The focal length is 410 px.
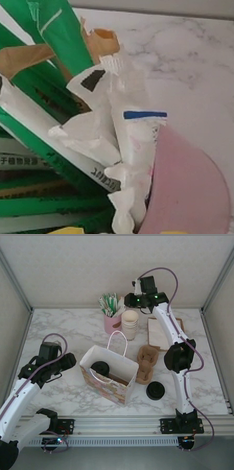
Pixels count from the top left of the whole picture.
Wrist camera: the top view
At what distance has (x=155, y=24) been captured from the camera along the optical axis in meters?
0.39

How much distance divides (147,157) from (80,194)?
96mm

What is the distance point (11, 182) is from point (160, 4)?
24.7 centimetres

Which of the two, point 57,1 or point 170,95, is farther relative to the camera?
point 170,95

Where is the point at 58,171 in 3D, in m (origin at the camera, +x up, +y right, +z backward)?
(-0.027, -0.028, -0.204)

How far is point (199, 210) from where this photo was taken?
235mm

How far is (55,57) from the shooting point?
155 millimetres

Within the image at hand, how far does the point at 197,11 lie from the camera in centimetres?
37.3

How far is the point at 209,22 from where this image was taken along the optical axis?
1.185 ft

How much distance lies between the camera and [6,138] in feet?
0.71

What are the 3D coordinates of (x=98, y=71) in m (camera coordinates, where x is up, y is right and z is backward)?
(0.015, -0.006, -0.131)

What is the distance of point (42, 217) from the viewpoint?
19.0 centimetres

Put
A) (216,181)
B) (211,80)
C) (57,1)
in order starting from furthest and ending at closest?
(211,80)
(216,181)
(57,1)

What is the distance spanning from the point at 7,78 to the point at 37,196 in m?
0.08

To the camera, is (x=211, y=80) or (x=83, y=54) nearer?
(x=83, y=54)

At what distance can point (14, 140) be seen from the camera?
21.7cm

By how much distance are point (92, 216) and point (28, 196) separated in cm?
3.4

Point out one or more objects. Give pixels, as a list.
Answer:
- pink cup (188, 197)
